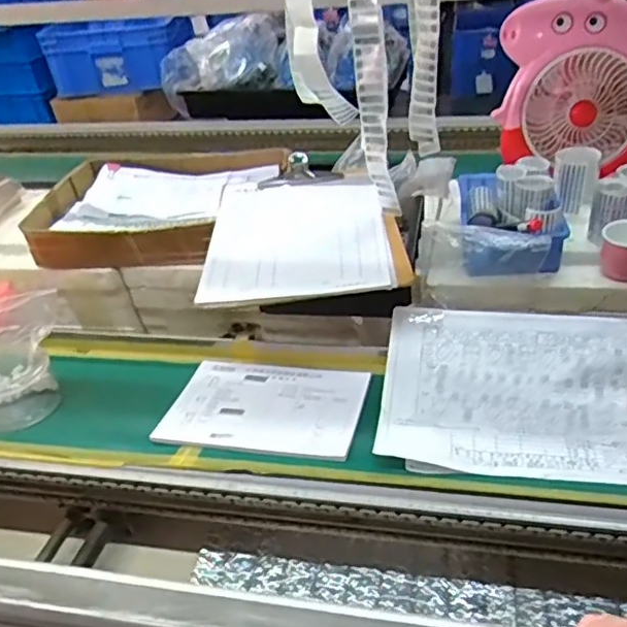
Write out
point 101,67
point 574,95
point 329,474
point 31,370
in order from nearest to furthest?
point 329,474, point 31,370, point 574,95, point 101,67

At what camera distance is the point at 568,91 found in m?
0.963

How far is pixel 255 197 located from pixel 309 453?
40.0cm

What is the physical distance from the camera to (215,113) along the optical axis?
1587 mm

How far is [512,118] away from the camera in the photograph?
0.985m

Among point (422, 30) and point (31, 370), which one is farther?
point (31, 370)

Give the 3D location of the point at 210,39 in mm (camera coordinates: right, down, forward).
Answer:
(-248, -670, 1598)

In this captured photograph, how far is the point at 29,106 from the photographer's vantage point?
2.387 m

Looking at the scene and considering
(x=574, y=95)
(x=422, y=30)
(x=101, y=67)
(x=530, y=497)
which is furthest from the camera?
(x=101, y=67)

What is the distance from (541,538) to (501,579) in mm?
93

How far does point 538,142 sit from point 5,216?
0.921 metres

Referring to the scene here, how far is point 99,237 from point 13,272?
19.3cm

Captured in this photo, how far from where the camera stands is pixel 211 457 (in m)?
0.623

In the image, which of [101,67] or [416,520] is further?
[101,67]

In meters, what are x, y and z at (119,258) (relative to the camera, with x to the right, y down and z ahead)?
(-0.274, -0.076, 0.912)

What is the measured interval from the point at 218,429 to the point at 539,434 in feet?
1.082

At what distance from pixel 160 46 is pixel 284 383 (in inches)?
65.11

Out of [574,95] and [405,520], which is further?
[574,95]

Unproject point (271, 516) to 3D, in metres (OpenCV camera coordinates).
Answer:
(-0.041, 0.199, 0.601)

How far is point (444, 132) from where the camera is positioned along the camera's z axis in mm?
1347

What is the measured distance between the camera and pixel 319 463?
59.9cm

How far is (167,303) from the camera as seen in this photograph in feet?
3.143

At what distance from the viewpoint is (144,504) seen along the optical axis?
0.636 metres
